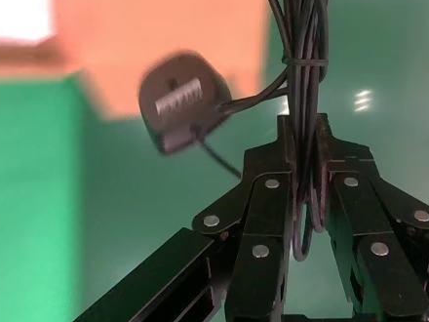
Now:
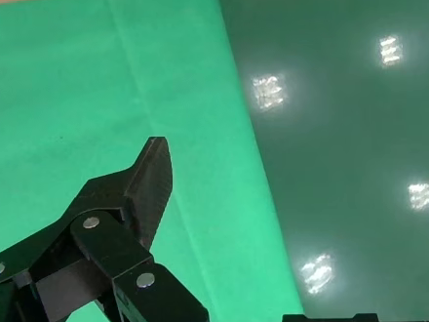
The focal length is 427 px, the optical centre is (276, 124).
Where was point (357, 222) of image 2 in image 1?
hidden
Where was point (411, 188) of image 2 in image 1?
hidden
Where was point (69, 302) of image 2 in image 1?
on the gripper
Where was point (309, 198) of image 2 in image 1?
hidden
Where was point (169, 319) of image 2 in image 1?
on the gripper
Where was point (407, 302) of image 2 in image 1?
out of view
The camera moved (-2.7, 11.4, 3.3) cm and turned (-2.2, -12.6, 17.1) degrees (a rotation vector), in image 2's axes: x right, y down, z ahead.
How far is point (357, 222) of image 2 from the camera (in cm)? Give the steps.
Match in image 1: hidden, so can't triangulate
Estimated depth ~ 55.1 cm
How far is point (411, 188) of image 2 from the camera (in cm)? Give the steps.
Match in image 1: hidden, so can't triangulate
Estimated depth ~ 62.8 cm
